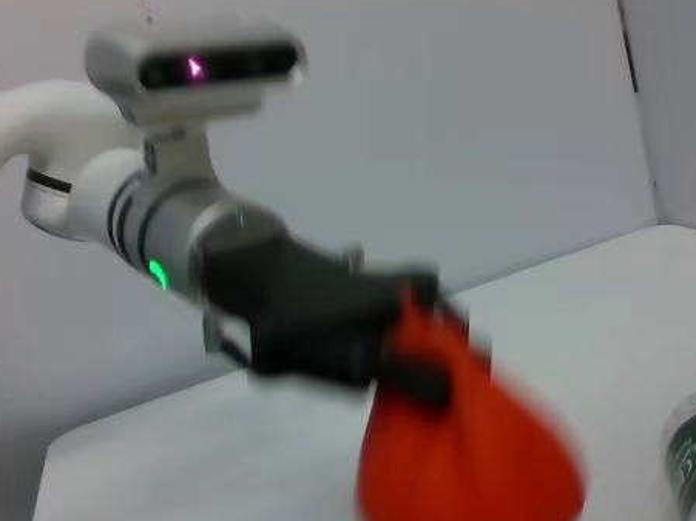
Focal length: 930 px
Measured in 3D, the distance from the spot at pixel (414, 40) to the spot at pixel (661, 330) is 339mm.
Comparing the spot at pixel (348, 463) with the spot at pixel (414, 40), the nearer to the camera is the spot at pixel (348, 463).
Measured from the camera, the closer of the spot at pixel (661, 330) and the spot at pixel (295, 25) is the spot at pixel (661, 330).
